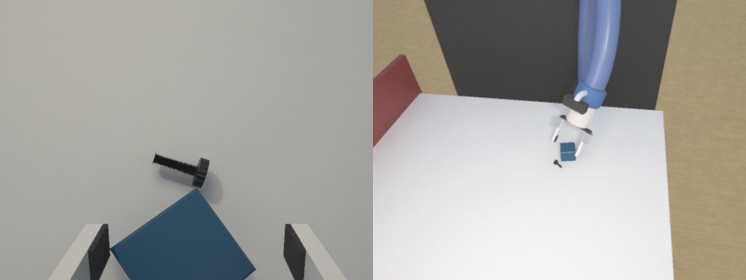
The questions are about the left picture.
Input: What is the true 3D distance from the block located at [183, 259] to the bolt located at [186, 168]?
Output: 5.1 centimeters
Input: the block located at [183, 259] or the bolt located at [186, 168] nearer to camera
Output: the block
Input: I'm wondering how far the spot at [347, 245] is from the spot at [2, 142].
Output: 17.9 centimeters
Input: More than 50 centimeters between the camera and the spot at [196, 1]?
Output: no
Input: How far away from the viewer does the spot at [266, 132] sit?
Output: 19.5 centimeters
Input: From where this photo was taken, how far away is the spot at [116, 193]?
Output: 17.0 centimeters
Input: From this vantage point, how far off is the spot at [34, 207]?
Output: 16.2 centimeters
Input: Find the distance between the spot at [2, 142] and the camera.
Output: 17.0 centimeters
